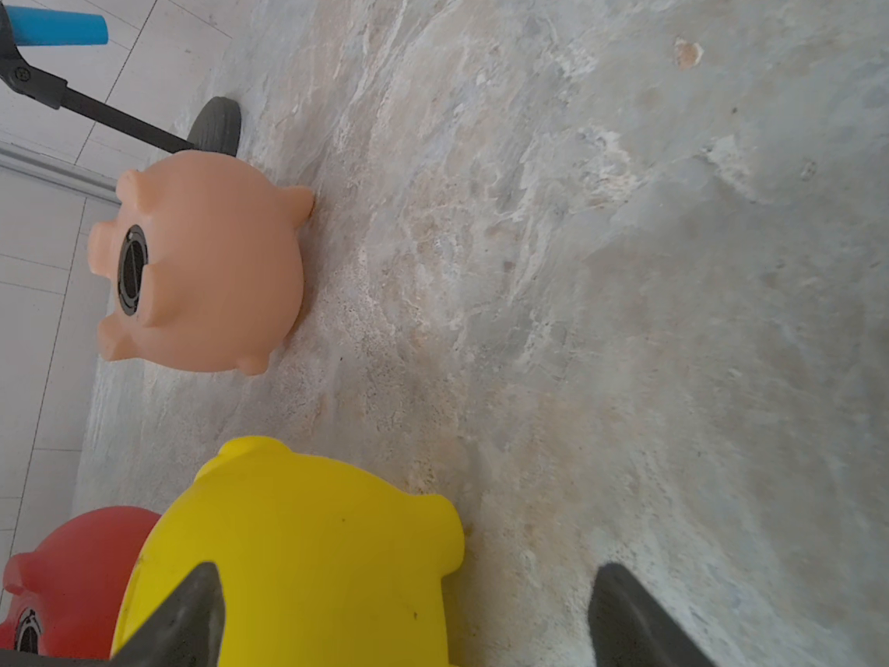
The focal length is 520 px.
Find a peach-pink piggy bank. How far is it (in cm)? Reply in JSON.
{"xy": [198, 251], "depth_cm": 25.6}
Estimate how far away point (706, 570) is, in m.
0.135
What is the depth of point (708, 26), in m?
0.166
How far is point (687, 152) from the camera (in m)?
0.163
